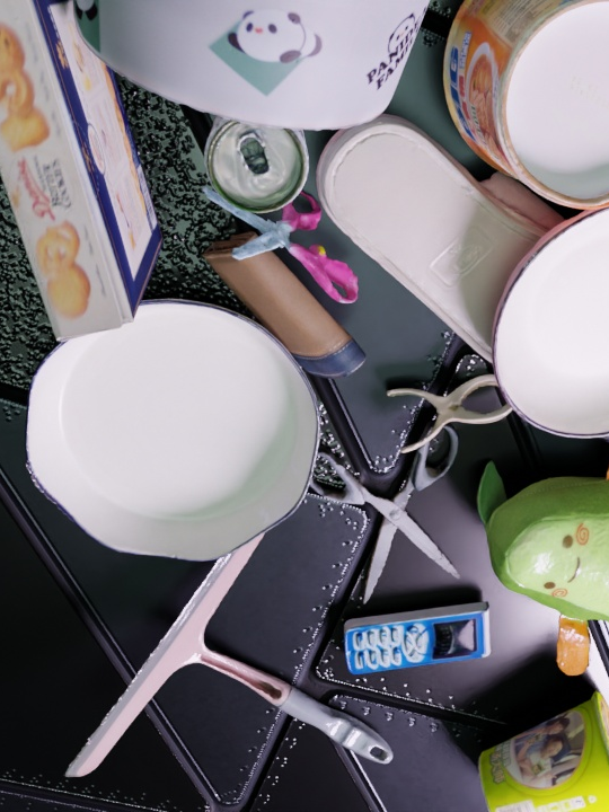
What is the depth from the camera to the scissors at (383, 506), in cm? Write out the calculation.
Opposite edges: (453, 430), (363, 603)
Actual span across the line of sight: about 15.7 cm
Span in pixels = sqrt((453 - 363)^2 + (603 - 430)^2) = 195 px
Focal length: about 1030 px
Distance = focal length * actual span / span in pixels = 1030 * 15.7 / 195 = 82.9 cm
